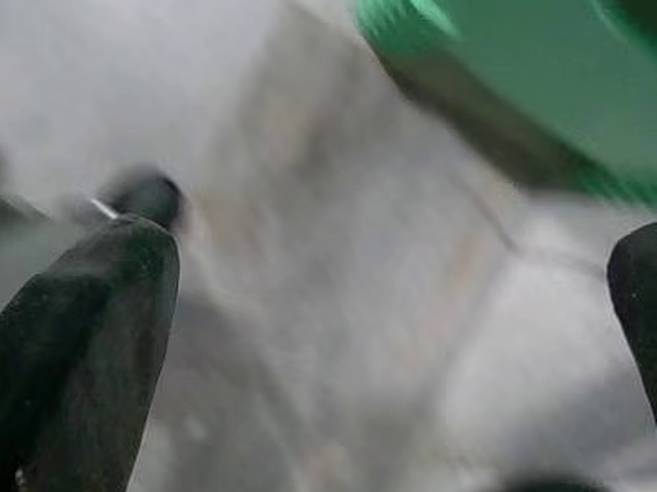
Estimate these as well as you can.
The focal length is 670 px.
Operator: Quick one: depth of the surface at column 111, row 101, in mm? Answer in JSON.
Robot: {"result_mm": 592}
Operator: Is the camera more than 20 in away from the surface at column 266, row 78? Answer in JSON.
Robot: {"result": true}
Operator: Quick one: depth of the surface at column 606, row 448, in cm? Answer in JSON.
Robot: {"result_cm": 71.9}
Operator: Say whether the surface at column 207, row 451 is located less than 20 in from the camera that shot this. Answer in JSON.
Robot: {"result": false}
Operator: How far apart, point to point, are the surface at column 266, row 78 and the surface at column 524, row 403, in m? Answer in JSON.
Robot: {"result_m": 0.411}
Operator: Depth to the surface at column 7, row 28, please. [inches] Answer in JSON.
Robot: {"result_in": 22.5}
